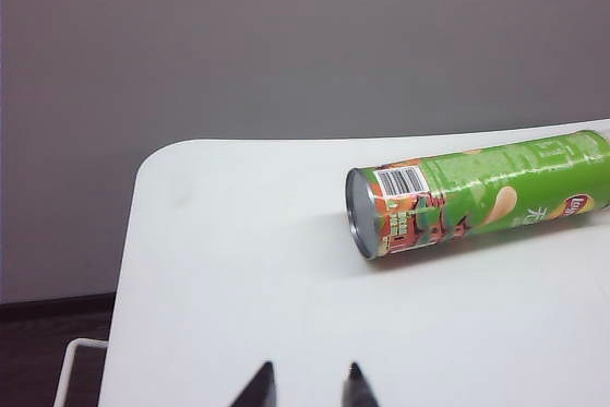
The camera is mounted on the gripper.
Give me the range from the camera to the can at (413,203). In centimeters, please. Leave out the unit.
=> 32.9
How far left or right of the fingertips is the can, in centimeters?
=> right: 4.3
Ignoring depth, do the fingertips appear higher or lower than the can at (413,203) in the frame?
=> lower
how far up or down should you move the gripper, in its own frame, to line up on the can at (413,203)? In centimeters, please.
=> down: 9.2
